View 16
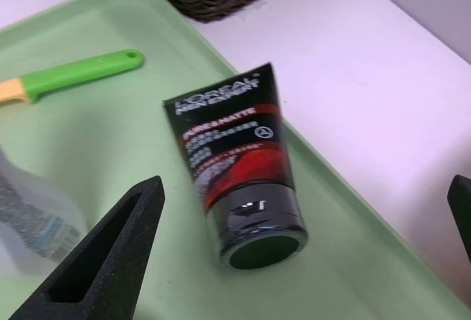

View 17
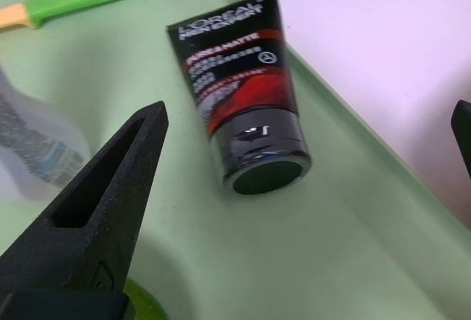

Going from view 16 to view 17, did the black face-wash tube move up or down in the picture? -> up
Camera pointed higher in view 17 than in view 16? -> no
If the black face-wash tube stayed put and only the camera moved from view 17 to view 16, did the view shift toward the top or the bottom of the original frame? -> the top
